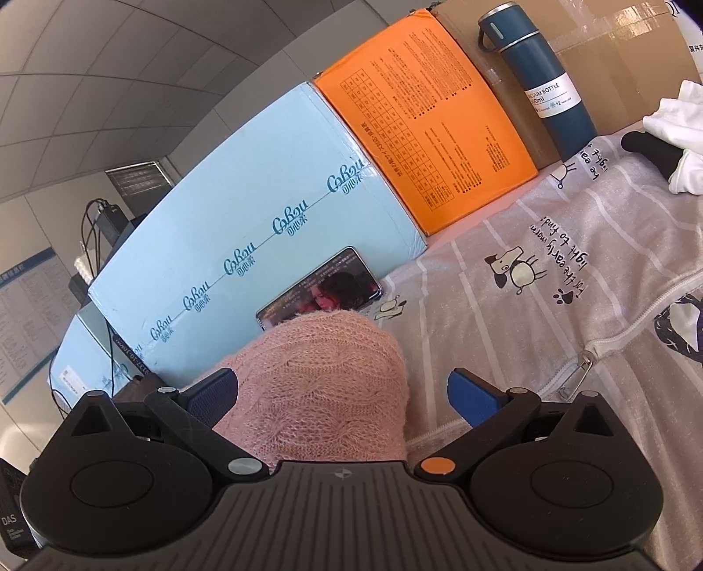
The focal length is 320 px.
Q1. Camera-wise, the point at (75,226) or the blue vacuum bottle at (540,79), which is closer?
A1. The blue vacuum bottle at (540,79)

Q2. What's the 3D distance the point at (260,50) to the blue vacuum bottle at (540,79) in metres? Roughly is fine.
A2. 3.9m

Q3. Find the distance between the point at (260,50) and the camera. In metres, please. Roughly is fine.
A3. 3.0m

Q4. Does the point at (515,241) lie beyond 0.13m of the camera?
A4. Yes

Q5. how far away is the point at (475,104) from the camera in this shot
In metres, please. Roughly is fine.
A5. 0.4m

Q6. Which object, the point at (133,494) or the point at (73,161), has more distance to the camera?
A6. The point at (73,161)

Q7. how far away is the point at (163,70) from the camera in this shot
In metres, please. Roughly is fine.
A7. 2.1m

